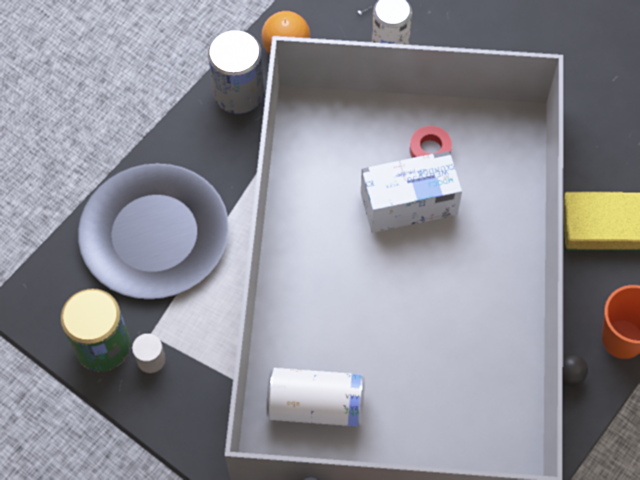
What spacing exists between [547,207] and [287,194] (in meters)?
0.361

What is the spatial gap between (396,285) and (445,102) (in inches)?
11.81

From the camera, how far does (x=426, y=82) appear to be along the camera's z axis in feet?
6.330

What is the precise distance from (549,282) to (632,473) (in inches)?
36.56

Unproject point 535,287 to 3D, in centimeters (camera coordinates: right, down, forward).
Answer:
(29.2, 6.4, 182.6)

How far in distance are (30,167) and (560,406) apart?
62.09 inches

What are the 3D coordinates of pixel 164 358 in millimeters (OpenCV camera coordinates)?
(-205, 156, 1779)

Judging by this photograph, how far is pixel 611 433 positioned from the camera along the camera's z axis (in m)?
2.609

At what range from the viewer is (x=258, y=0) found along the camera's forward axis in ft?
10.023

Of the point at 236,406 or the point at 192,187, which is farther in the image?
the point at 192,187

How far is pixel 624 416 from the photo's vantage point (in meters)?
2.624

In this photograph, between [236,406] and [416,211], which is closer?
[236,406]

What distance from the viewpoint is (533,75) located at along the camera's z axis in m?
1.891

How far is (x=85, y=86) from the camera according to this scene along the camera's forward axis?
295.7 centimetres

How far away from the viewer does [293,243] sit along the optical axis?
1.856 meters

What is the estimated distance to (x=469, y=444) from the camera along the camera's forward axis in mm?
1731

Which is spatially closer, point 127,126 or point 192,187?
point 192,187
